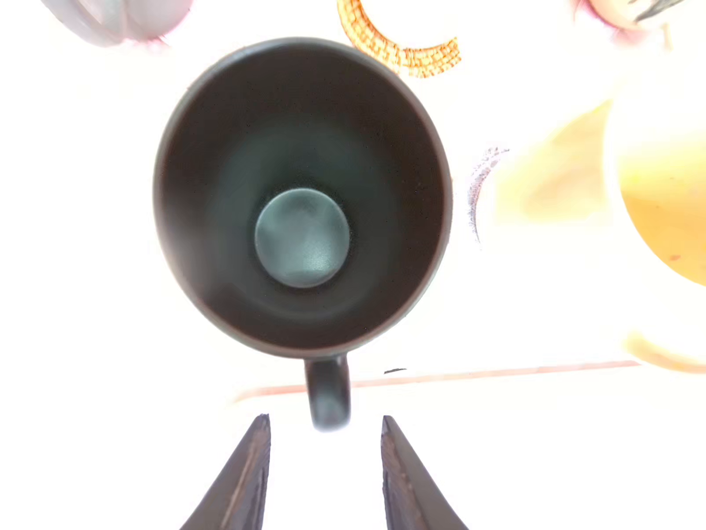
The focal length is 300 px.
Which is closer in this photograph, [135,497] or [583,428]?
[135,497]

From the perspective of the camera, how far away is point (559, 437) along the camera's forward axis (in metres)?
0.216

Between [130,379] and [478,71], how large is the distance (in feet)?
0.999

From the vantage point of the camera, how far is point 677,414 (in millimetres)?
234

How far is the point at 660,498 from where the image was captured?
0.228 meters

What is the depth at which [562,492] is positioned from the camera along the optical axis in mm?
214

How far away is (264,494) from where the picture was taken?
0.282ft

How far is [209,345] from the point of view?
7.09 inches

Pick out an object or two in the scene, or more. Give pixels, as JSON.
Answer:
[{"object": "handle", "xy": [327, 394]}, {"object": "black mug", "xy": [301, 137]}]

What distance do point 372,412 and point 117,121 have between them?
24.0cm

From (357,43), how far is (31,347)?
277 mm

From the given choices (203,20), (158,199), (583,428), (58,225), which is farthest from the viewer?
(583,428)

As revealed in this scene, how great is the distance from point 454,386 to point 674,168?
0.157 m

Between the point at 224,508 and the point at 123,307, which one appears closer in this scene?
the point at 224,508

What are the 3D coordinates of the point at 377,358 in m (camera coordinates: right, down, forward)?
(0.015, 0.058, 0.199)

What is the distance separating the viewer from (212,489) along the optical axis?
0.063 metres

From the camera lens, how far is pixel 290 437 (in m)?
0.184

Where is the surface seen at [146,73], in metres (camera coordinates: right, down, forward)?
(-0.135, -0.117, 0.179)
